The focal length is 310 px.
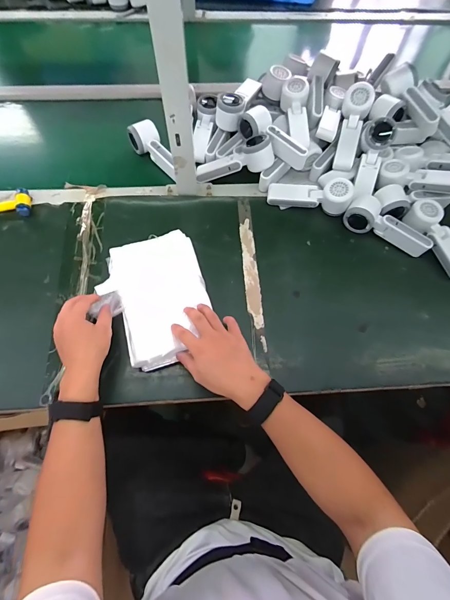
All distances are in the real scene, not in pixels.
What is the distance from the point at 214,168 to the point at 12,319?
478mm

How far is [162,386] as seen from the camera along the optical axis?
1.631ft

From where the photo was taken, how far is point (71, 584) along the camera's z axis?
30.1 cm

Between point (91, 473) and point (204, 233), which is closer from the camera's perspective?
point (91, 473)

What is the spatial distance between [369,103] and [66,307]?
68.5 centimetres

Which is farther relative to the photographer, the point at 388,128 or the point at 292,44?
the point at 292,44

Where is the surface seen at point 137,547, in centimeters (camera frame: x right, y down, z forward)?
(-15.9, 45.0, 55.5)

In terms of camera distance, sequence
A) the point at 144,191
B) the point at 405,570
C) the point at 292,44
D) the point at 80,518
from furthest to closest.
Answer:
the point at 292,44, the point at 144,191, the point at 80,518, the point at 405,570

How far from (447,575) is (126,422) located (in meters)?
0.596

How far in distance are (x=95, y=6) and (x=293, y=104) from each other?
2.489 feet

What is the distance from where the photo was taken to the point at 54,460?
37.2 centimetres

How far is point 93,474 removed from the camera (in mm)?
382

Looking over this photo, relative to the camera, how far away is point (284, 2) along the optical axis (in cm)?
95.0

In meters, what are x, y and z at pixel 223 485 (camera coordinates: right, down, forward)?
(-0.004, 0.376, 0.618)

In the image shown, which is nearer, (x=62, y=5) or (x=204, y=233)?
(x=204, y=233)

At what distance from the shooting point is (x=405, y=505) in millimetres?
685

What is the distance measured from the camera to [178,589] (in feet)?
1.278

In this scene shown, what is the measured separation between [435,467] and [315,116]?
0.828 metres

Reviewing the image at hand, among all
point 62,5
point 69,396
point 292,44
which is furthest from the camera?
point 292,44

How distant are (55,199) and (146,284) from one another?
0.306 m

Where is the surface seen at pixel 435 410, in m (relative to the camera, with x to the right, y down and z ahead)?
(0.799, 0.418, 1.158)

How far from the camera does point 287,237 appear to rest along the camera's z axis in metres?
0.613

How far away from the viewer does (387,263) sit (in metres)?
0.591
